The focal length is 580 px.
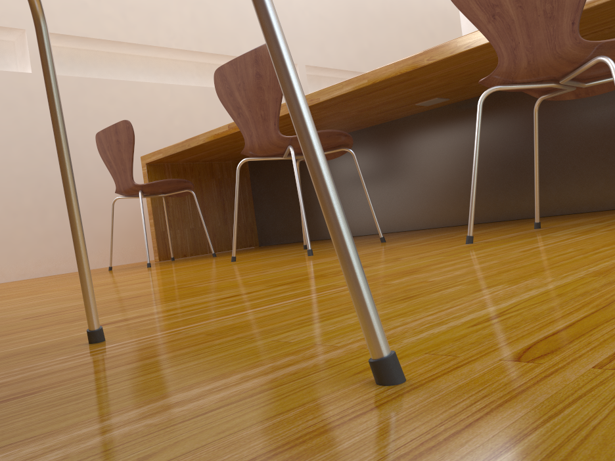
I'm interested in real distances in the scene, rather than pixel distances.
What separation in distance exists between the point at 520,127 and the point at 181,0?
9.27 feet

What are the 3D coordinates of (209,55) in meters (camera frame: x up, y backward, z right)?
(1.32, -4.42, -0.74)

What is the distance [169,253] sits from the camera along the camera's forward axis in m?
3.34

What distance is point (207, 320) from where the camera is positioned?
69 centimetres

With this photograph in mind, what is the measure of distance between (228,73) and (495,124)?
1.19m

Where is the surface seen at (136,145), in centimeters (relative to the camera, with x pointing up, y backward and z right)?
(57, -389, -114)

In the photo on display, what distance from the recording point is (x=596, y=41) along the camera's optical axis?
119 centimetres

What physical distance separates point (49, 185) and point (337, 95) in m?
2.12

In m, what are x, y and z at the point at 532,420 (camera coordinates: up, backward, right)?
(-0.08, -0.25, 0.10)

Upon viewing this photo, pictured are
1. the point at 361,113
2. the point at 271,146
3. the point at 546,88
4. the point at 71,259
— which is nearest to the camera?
the point at 546,88

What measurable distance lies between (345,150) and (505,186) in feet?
2.76

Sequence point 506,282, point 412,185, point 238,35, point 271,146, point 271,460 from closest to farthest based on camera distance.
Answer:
point 271,460 → point 506,282 → point 271,146 → point 412,185 → point 238,35

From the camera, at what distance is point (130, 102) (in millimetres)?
3885

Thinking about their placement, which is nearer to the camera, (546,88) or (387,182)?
(546,88)

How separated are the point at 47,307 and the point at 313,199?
228 centimetres

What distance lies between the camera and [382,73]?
6.62 ft

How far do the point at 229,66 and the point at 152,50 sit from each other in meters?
2.41

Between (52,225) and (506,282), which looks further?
(52,225)

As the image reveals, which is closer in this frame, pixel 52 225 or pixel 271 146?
pixel 271 146

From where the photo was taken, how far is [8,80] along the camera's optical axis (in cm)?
338

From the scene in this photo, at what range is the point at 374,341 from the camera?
1.09 feet

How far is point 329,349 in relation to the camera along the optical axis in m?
0.44

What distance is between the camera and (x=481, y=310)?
0.52 metres
